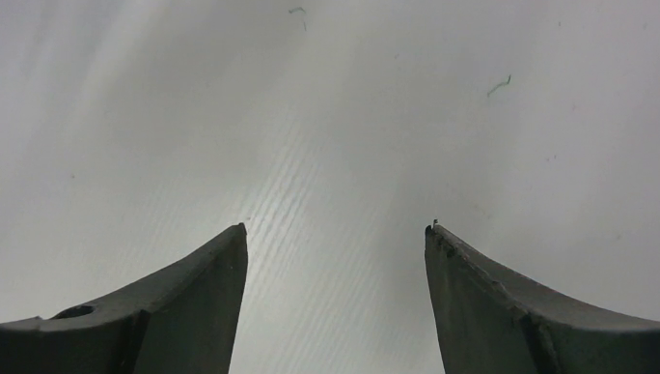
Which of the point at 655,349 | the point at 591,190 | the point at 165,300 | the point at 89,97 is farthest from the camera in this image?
the point at 89,97

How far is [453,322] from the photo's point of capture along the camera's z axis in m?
0.11

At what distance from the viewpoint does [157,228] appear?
27.7 cm

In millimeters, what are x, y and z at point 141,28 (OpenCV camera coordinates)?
(-130, -109, 289)

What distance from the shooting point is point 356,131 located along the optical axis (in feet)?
0.84

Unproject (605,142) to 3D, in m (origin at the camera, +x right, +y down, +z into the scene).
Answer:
(0.153, -0.025, 0.227)

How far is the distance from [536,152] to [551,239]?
0.05 metres

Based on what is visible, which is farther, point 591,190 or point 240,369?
point 240,369

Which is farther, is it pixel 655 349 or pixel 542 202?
pixel 542 202

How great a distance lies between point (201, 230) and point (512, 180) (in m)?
0.19

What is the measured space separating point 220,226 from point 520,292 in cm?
21.4

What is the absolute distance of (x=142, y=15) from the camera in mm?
290

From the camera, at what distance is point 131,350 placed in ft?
0.22

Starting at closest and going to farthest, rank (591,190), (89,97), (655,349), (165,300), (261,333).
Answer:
(655,349)
(165,300)
(591,190)
(261,333)
(89,97)

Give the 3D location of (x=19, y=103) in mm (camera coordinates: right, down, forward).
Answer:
(-225, -60, 305)

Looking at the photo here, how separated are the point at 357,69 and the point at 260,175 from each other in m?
0.09

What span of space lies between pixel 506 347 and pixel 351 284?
177 millimetres

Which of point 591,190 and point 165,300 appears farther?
point 591,190

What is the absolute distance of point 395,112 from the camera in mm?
251

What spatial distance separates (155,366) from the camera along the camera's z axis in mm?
75

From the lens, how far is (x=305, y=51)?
0.869 feet

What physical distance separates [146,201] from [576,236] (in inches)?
10.43

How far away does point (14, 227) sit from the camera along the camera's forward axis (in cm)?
29.9
